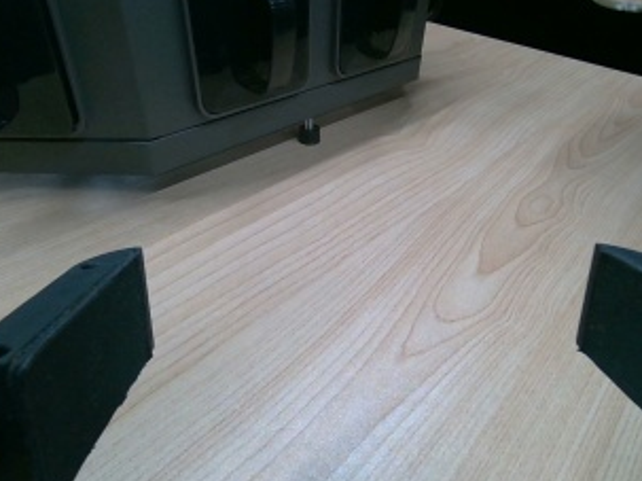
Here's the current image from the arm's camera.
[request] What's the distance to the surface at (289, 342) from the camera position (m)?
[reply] 0.197 metres
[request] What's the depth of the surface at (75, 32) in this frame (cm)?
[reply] 21.6 centimetres
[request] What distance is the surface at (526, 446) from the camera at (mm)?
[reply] 169 millimetres
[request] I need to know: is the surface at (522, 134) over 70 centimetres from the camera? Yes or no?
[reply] no
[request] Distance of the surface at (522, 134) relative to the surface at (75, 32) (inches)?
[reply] 13.7 inches
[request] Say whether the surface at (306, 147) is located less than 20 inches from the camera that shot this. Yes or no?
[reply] yes
